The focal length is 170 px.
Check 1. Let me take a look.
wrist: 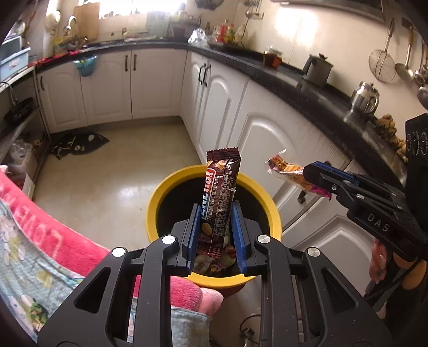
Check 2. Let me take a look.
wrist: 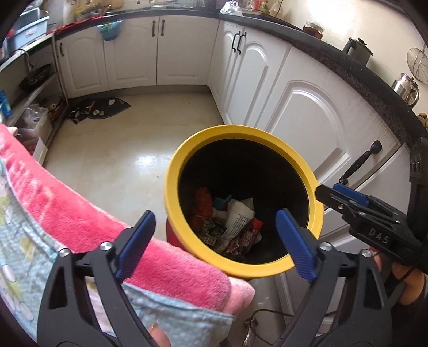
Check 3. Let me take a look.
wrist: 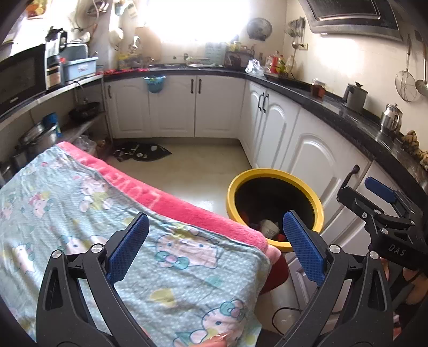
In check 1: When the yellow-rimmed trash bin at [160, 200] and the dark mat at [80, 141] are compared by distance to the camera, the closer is the yellow-rimmed trash bin.
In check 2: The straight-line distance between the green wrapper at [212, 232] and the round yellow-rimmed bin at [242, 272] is 18.0 centimetres.
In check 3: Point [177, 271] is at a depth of 20.0 centimetres.
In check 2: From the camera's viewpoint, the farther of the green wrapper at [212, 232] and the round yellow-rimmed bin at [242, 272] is the green wrapper.
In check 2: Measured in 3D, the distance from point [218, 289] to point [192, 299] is 2.8 centimetres.
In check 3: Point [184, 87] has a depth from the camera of 123.2 centimetres.
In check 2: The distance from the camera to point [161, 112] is 110.7 centimetres.
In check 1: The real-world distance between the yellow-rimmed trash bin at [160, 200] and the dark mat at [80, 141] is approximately 125.7 centimetres.
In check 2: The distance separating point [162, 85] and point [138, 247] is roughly 136.1 centimetres.
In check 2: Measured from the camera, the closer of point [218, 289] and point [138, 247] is point [138, 247].
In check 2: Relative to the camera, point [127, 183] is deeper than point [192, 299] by 64.2 centimetres.
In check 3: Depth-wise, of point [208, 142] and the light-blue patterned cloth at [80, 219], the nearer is the light-blue patterned cloth at [80, 219].
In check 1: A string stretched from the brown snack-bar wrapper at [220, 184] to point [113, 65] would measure 126.4 centimetres.
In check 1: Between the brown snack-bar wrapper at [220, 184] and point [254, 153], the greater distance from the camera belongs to point [254, 153].
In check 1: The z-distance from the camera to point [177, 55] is 96.9 centimetres.
